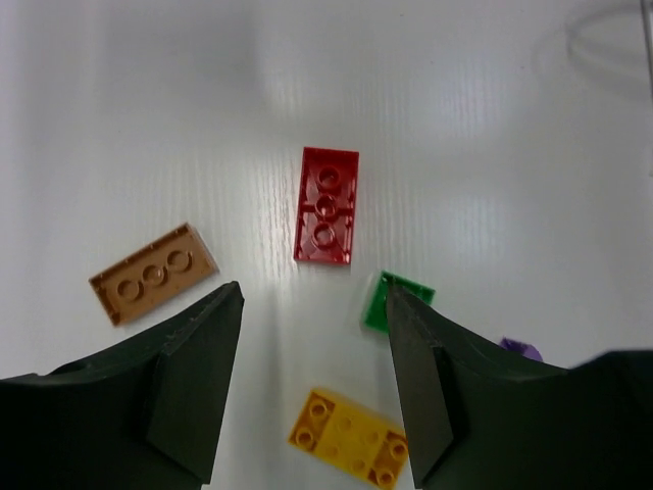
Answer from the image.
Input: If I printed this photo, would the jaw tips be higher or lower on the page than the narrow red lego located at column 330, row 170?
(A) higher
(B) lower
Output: B
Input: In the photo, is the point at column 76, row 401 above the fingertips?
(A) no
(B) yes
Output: A
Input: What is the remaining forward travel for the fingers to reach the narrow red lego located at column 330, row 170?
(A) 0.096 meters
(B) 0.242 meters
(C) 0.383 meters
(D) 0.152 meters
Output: A
